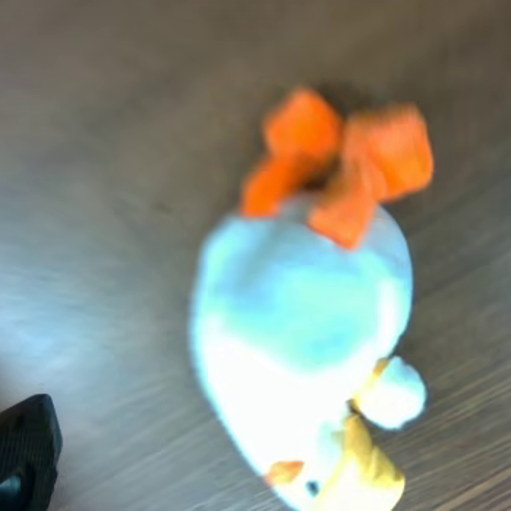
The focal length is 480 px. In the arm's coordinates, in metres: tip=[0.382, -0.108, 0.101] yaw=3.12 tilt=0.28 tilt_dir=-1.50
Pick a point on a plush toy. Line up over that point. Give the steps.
Plush toy: pixel (303, 286)
Going straight down, the gripper lands at: (302, 322)
Offset right in the image: about 0.001 m
Offset up in the image: about 0.012 m
Image right, in the arm's axes = (cos(yaw), sin(yaw)) = (cos(3.12), sin(3.12)) = (-1.000, 0.022)
Image up, in the arm's axes = (-sin(yaw), cos(yaw)) = (-0.022, -1.000)
Move = offset right * image right + offset up * image up = 0.001 * (-1.000, 0.022) + 0.012 * (-0.022, -1.000) = (-0.001, -0.012) m
Goal = tip + move = (0.382, -0.108) + (-0.001, -0.012) = (0.381, -0.120) m
Distance to move = sqrt((-0.001)^2 + (-0.012)^2) = 0.012 m
Lined up already (within 0.02 m)? 0.012 < 0.02, so yes
